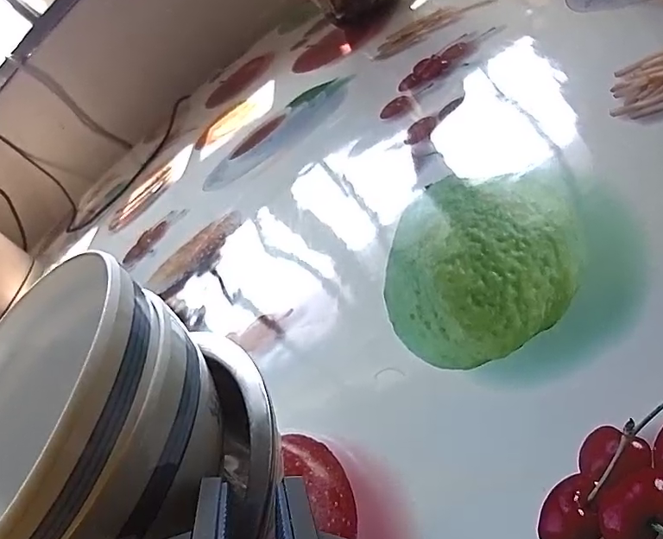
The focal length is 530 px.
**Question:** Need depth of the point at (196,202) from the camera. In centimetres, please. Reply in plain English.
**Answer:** The depth is 37.2 cm.

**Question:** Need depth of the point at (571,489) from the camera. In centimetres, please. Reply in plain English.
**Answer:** The depth is 10.9 cm.

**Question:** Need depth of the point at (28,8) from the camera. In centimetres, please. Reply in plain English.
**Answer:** The depth is 57.6 cm.

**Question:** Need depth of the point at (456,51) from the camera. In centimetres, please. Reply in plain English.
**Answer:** The depth is 28.3 cm.

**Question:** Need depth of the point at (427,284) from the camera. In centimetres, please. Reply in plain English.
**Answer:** The depth is 18.3 cm.

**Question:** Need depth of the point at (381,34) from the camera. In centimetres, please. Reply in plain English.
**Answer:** The depth is 37.3 cm.

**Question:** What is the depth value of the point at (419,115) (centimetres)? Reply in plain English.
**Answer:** It's 26.1 cm away.

